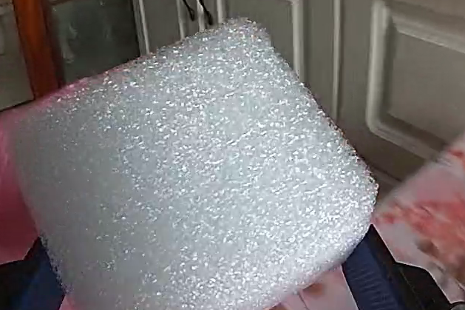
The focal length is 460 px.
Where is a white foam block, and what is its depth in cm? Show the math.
Pixel: (189, 186)
Edge pixels: (53, 262), (322, 112)
Size in the image = sqrt((322 - 53)**2 + (262 - 112)**2) = 308 px
Physical size ~ 6.8 cm
Distance from the camera = focal length * physical size / size in the image = 460 * 6.8 / 308 = 10.2 cm
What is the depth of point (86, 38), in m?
1.410
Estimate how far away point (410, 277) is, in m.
0.084
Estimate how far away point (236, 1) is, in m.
0.832
